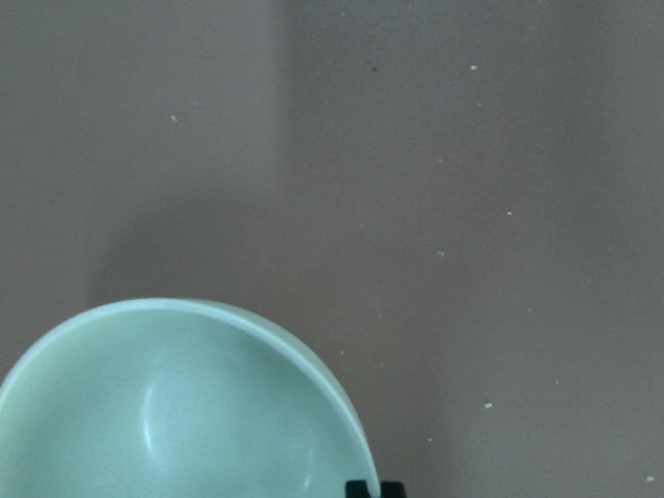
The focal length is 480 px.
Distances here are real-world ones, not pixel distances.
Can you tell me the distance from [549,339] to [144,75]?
21.9 centimetres

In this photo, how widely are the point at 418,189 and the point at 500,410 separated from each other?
0.106 meters

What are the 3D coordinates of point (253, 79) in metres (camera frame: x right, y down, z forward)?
(-0.036, -0.076, 0.216)

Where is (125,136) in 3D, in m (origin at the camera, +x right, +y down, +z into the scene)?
(-0.097, -0.052, 0.224)

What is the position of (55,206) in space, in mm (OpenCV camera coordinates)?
(-134, -20, 231)

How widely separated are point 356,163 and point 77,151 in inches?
5.22

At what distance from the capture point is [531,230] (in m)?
0.209

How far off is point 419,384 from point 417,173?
9.5cm

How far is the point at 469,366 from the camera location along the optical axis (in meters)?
0.216

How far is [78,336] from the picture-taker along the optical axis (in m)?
0.179

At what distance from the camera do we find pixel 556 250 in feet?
0.684

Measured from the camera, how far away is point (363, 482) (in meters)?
0.171

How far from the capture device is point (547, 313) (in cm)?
21.1

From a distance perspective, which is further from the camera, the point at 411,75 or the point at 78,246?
the point at 78,246

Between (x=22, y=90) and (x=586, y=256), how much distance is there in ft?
0.887

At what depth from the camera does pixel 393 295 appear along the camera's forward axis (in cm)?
21.7

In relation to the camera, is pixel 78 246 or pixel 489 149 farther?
pixel 78 246

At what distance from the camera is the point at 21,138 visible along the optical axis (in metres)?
0.230

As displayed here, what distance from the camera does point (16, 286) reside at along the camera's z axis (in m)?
0.236

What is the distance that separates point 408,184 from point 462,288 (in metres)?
0.052
